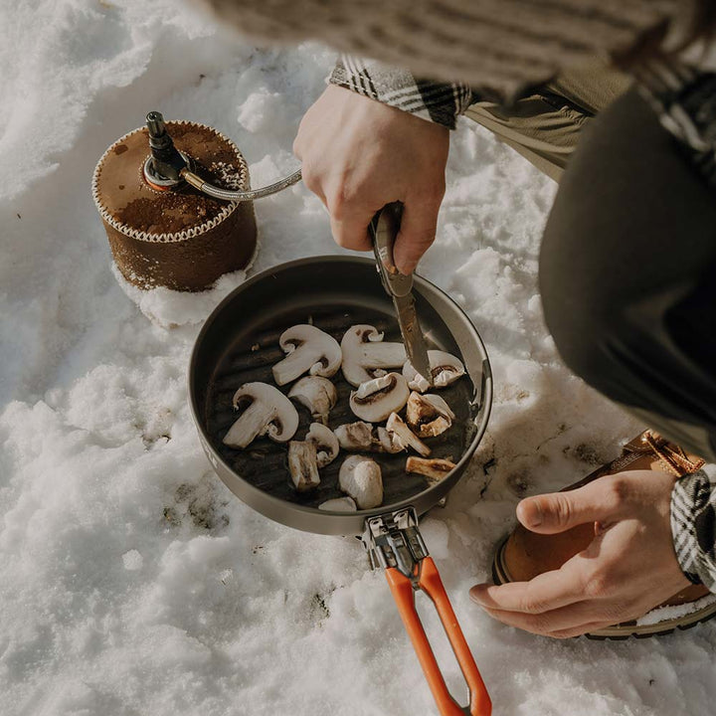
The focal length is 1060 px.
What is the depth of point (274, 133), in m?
0.883
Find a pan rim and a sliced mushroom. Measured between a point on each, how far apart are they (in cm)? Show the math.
Pan rim: pixel (315, 511), depth ≈ 59.8 cm
Sliced mushroom: pixel (262, 416), depth ≈ 68.4 cm
Difference across the image ≈ 6.2 cm
Depth difference = 68.4 - 59.8 = 8.6 cm
Distance = sqrt(difference across the image^2 + depth difference^2) = sqrt(6.2^2 + 8.6^2) = 10.6 cm
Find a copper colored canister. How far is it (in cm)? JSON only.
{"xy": [174, 213], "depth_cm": 72.5}
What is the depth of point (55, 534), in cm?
67.7
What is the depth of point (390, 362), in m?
0.713
